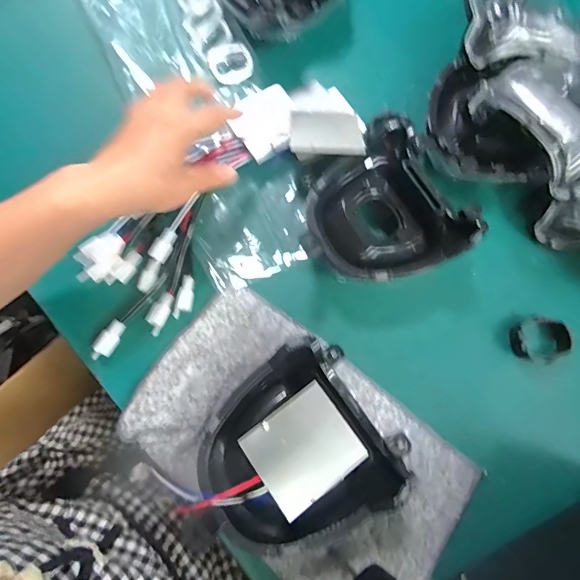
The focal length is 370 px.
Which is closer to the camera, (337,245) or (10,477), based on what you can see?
(337,245)

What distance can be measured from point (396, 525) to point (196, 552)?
0.241 meters

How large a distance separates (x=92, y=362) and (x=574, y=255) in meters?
0.468

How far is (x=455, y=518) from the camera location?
0.981 ft

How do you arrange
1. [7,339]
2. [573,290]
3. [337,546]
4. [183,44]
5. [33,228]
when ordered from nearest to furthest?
1. [33,228]
2. [337,546]
3. [573,290]
4. [183,44]
5. [7,339]

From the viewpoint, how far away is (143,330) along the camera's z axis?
32.7 cm

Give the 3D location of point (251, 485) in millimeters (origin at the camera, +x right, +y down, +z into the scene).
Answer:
(-26, 133, 256)

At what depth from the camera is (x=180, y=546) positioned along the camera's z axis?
1.327 feet

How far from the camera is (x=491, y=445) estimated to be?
0.318 meters

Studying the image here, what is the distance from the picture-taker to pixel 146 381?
0.312 m

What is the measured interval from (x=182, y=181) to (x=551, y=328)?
1.122 feet

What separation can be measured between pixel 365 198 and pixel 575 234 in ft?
0.659

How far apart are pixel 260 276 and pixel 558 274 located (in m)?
0.294

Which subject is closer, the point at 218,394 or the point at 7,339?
the point at 218,394

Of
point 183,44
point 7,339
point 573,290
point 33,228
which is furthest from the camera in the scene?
point 7,339

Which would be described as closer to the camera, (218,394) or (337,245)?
(218,394)

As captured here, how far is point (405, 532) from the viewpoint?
294mm

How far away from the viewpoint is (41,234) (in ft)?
0.838

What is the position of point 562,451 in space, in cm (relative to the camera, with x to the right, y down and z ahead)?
(22.7, 13.4, 31.4)

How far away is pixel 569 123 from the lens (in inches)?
11.45

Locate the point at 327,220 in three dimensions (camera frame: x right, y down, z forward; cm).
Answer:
(3.4, -6.4, 34.0)

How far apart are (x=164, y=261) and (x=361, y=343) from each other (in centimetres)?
19.2

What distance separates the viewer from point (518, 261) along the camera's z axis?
36.7cm
